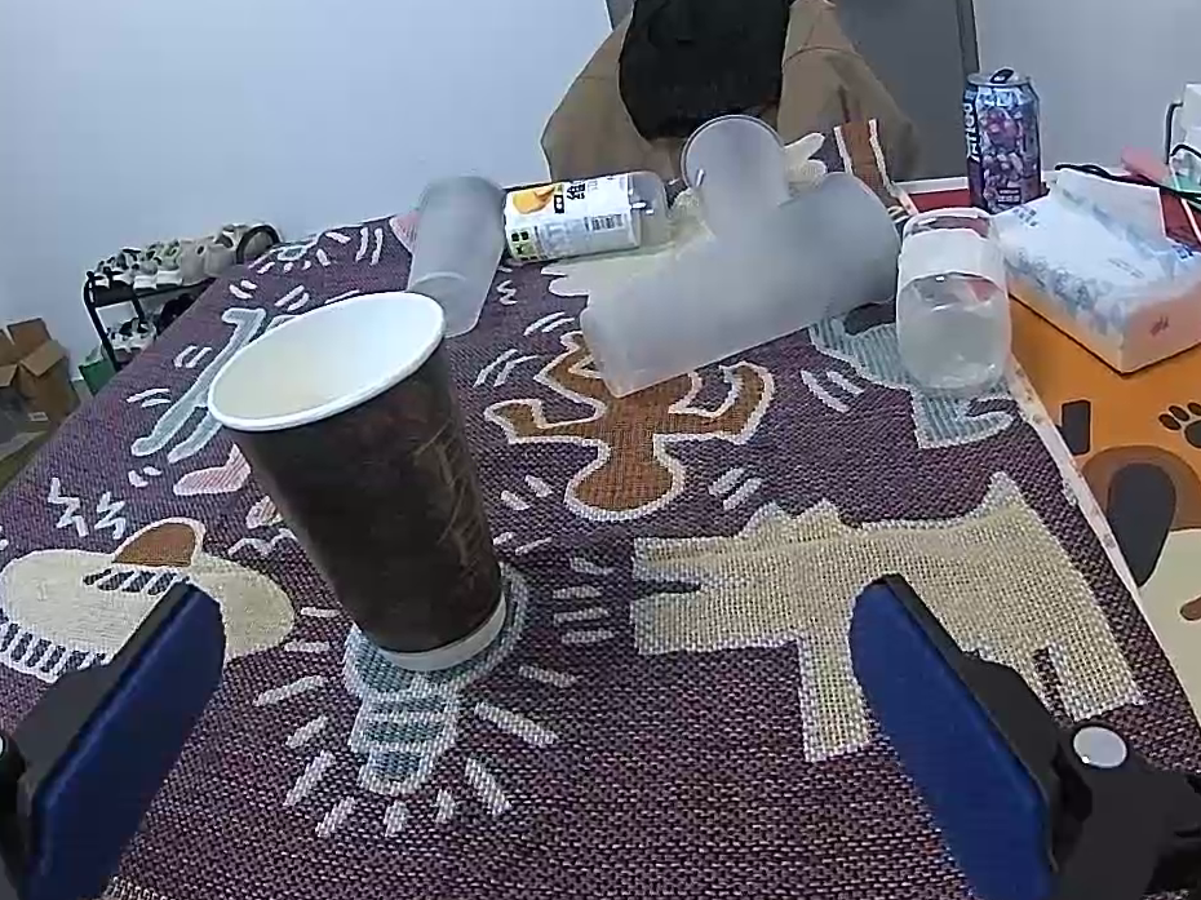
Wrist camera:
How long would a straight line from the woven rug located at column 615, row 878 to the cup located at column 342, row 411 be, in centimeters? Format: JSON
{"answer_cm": 17.0}
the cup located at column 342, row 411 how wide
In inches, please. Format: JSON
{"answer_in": 2.7}
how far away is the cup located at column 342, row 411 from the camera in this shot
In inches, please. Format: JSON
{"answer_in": 9.2}
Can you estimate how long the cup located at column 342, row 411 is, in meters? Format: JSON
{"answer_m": 0.142}
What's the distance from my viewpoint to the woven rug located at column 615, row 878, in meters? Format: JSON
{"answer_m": 0.207}
